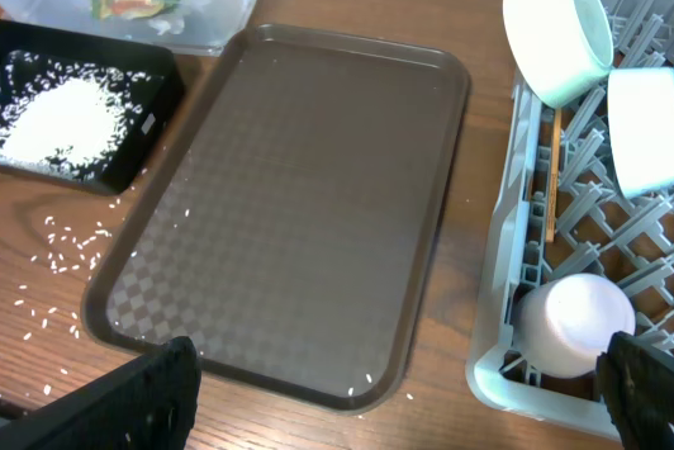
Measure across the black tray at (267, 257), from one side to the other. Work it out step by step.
Actual size ≈ 29.9 cm
Edges: (163, 165), (432, 243)
Apparent size = sqrt((432 - 163)^2 + (243 - 165)^2) = 280 px
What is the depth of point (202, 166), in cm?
44.1
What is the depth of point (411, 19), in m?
0.54
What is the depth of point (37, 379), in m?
0.35
